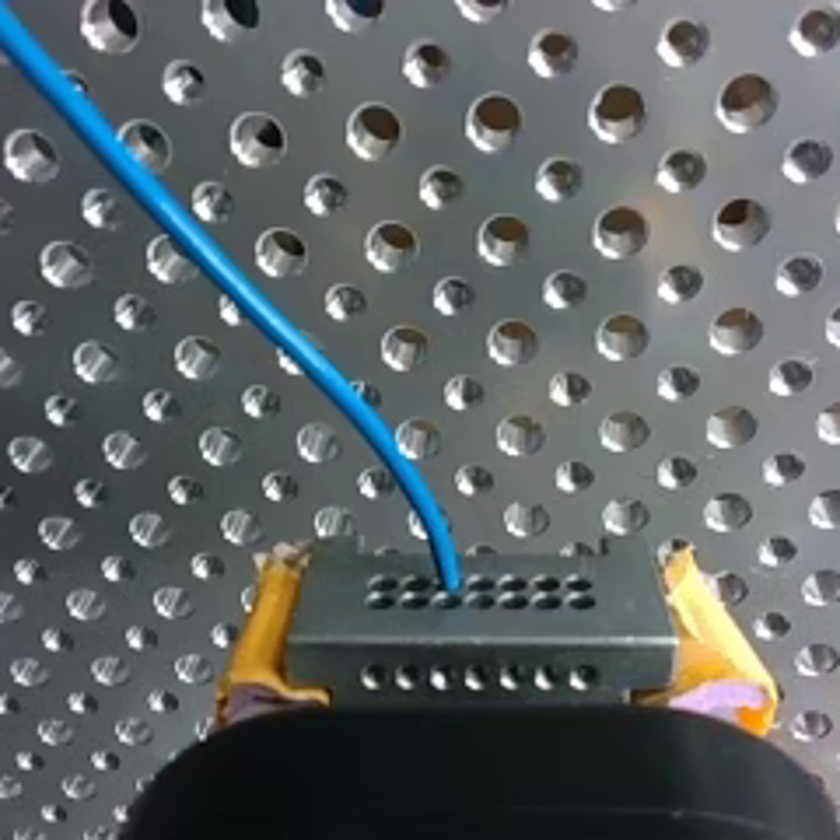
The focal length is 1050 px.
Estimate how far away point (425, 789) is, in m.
0.076
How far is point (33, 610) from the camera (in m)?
0.241
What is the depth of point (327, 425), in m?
0.207
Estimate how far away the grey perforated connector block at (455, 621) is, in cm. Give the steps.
True size: about 4.0 cm
Endpoints: (295, 621), (670, 621)
Apparent size = 670 - 295 = 375 px
Depth = focal length * true size / apparent size = 1050 * 4.0 / 375 = 11.2 cm
